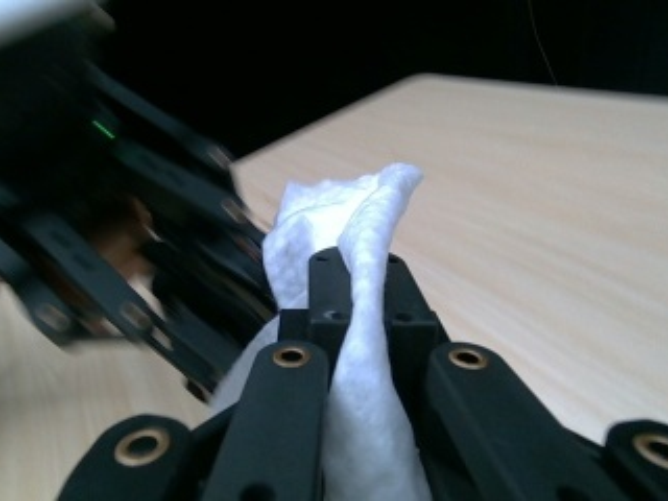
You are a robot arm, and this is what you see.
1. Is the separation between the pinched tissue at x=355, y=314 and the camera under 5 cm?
no
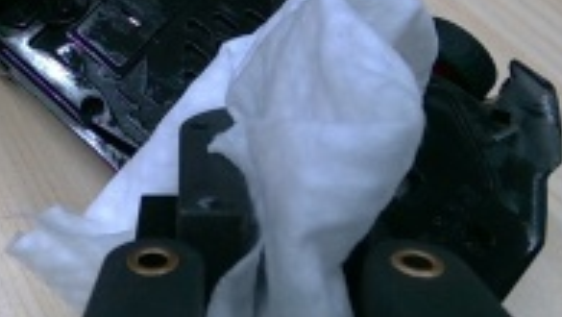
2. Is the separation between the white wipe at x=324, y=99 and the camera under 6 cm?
no
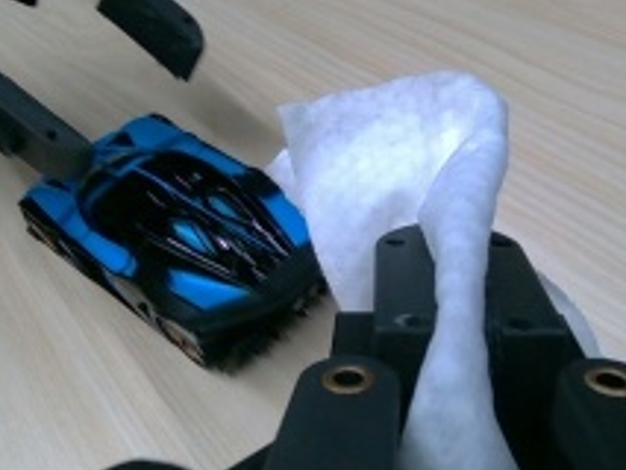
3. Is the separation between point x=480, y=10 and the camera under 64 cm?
yes
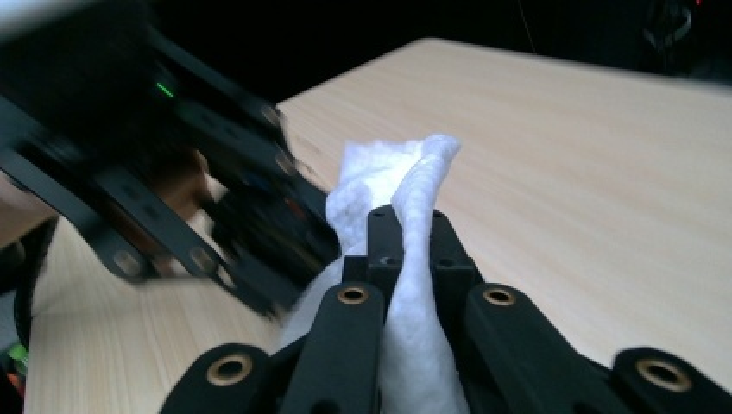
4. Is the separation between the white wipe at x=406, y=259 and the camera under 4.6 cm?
no
